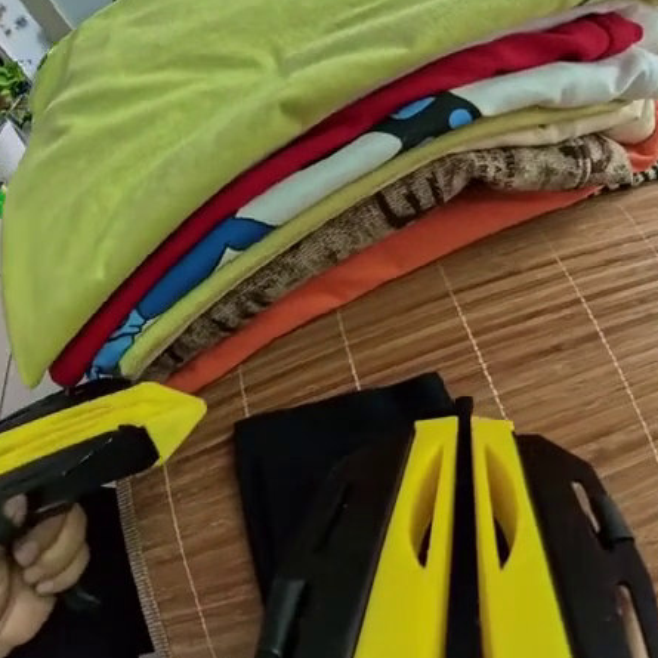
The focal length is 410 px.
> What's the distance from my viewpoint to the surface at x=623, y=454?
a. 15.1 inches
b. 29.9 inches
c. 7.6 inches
c. 7.6 inches
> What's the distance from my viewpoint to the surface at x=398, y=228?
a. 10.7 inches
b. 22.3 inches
a. 10.7 inches
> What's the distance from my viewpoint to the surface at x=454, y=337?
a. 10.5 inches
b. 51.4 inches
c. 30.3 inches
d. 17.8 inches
a. 10.5 inches
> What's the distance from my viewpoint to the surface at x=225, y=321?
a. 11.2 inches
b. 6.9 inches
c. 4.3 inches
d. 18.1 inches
a. 11.2 inches
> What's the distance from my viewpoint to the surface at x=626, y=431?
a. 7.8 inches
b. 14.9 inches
a. 7.8 inches
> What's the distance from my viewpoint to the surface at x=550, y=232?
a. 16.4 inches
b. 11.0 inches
b. 11.0 inches
